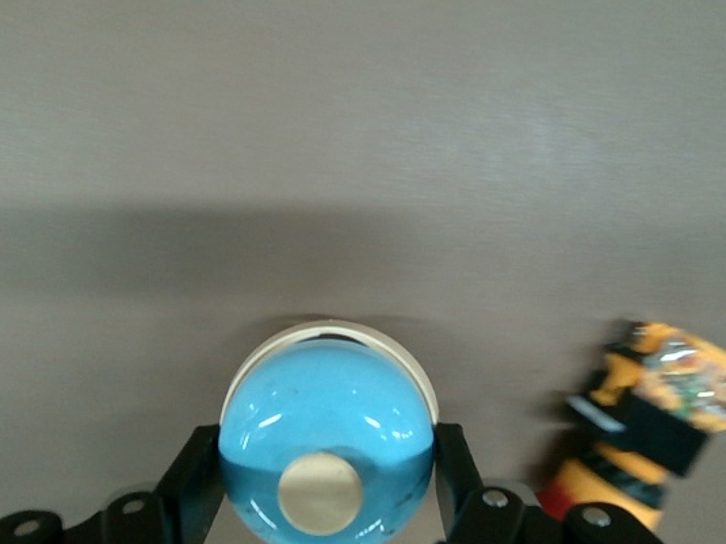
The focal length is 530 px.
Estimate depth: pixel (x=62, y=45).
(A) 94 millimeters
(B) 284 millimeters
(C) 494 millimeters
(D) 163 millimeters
(D)

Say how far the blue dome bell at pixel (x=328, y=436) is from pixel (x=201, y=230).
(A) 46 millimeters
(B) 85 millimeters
(B)

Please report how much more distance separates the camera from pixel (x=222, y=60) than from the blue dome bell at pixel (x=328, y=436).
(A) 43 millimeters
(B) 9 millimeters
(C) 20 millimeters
(A)

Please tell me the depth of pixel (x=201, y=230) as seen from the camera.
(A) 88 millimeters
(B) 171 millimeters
(B)

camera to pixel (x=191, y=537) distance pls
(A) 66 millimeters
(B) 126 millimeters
(B)

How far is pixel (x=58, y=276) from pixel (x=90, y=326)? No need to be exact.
20 millimeters

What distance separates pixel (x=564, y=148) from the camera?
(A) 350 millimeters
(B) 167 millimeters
(B)

